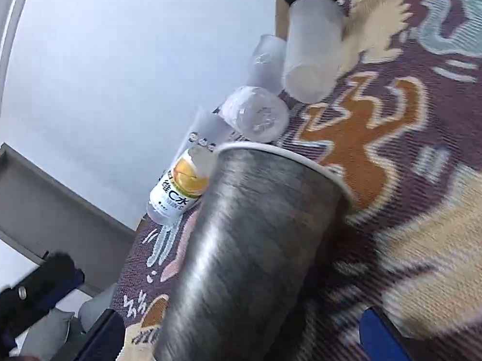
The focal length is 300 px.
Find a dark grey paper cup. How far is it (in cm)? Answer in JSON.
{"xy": [270, 210], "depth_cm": 13.2}
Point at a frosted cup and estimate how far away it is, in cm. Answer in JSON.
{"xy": [311, 66], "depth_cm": 28.2}
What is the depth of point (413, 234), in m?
0.135
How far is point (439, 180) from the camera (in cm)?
13.5
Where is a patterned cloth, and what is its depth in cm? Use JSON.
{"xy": [475, 132], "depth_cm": 12.6}
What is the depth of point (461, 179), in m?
0.122
